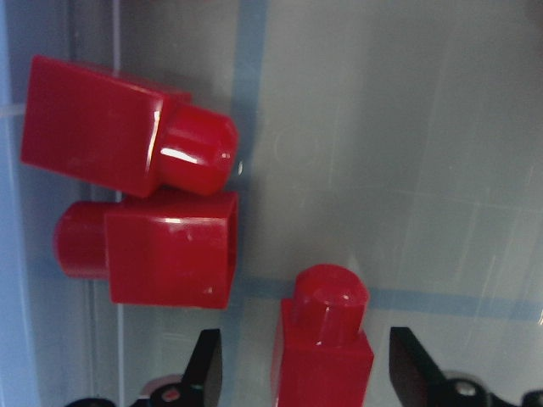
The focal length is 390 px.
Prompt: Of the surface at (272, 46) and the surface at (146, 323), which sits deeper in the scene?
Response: The surface at (146, 323).

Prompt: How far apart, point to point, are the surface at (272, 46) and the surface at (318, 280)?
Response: 3.3 inches.

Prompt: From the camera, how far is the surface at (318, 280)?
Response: 5.5 inches.

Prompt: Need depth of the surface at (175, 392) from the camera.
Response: 4.2 inches.

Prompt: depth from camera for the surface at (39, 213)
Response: 5.2 inches.

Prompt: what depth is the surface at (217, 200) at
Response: 5.1 inches.

